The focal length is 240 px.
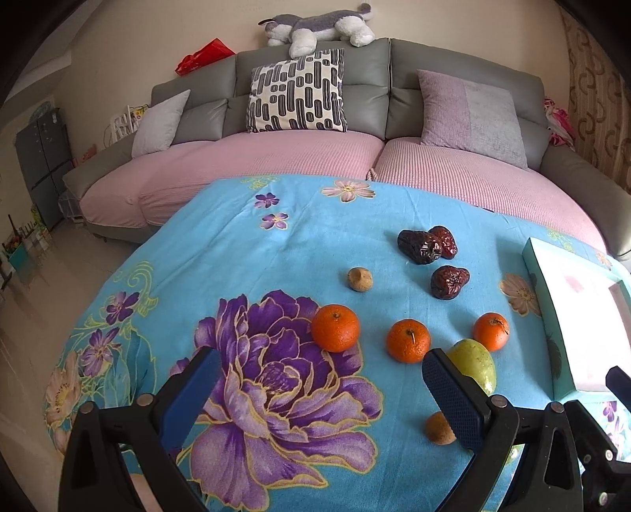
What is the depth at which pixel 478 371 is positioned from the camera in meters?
0.139

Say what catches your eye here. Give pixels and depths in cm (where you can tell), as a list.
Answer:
- plush dog [315, 28]
- green mango [475, 364]: 14.2 cm
- grey sofa [355, 117]: 78.4 cm

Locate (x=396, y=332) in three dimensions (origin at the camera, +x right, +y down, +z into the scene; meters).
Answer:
(0.059, 0.042, 0.177)

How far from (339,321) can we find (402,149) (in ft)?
2.075

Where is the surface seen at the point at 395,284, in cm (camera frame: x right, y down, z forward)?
(7.8, 0.7, 24.2)

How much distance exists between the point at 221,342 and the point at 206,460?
104 mm

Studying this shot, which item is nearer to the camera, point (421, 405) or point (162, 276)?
point (421, 405)

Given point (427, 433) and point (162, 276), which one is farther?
point (162, 276)

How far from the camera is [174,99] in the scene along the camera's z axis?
87.4 centimetres

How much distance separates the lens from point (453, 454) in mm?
119

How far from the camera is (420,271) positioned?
0.830 feet

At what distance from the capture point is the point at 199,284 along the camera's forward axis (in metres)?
0.242

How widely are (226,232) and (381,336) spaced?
24.1 centimetres

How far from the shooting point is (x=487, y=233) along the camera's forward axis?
298 mm

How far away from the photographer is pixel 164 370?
173 mm

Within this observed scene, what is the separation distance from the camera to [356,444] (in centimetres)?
13.6

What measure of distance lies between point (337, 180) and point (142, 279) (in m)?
0.350
